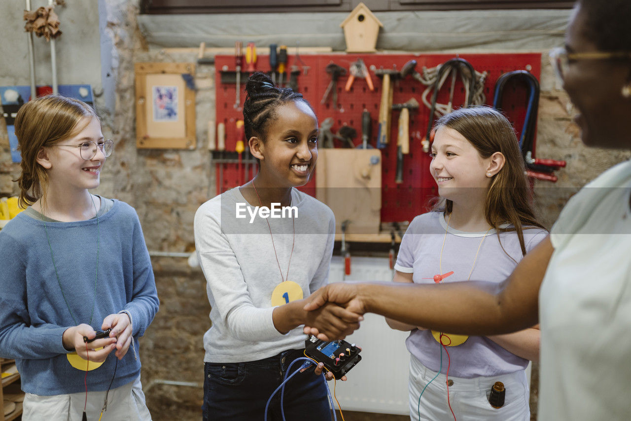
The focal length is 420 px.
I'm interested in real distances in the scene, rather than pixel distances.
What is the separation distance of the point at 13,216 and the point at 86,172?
3.50 ft

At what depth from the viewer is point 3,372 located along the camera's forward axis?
2.19 metres

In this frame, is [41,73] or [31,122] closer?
[31,122]

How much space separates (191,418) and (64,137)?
2.47 meters

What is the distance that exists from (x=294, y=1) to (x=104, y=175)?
1.74 metres

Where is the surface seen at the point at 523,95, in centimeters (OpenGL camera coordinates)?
(132, 73, -265)

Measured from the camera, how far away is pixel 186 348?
3.10m

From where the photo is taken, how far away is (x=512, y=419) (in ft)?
4.39

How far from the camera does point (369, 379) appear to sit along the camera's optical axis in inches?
108

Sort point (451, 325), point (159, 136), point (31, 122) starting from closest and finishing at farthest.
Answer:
point (451, 325)
point (31, 122)
point (159, 136)

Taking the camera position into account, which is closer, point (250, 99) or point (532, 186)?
point (250, 99)

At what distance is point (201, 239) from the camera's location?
1.46 meters

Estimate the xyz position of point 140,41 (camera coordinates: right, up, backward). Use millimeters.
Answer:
(-1264, 1220, -3002)

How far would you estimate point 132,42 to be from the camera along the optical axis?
2.93m

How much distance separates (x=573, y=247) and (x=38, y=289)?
60.9 inches

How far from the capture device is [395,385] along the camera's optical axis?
272 cm

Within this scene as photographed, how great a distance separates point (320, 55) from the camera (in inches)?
108

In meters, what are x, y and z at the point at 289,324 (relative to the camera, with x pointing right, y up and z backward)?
(-0.08, -0.36, -1.32)

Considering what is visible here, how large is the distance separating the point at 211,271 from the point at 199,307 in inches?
70.9

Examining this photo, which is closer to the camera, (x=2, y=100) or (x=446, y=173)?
(x=446, y=173)

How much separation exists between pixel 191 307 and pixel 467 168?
234 centimetres

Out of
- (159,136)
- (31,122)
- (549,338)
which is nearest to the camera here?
(549,338)

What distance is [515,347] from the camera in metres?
1.31
